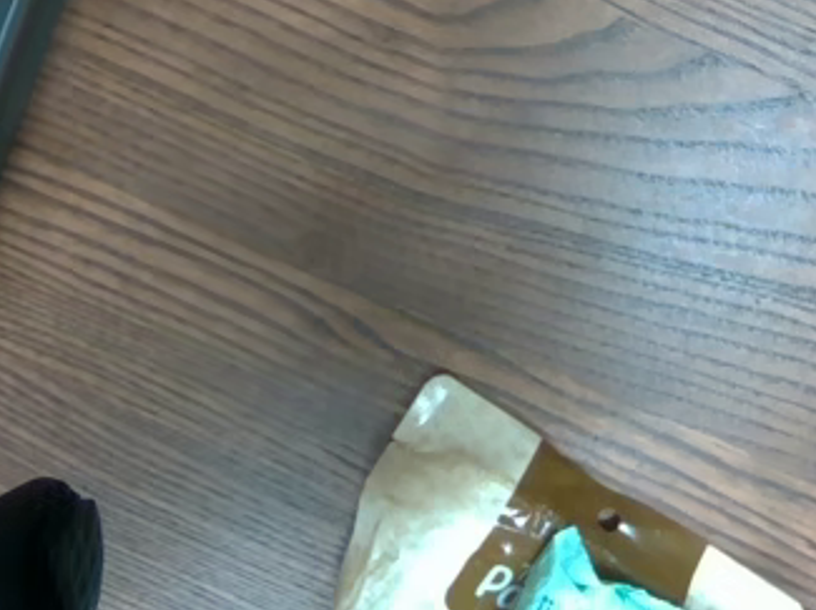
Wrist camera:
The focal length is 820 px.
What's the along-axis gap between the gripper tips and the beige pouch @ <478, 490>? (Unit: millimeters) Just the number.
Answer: 133
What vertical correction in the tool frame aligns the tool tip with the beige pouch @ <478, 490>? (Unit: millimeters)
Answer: 119 down
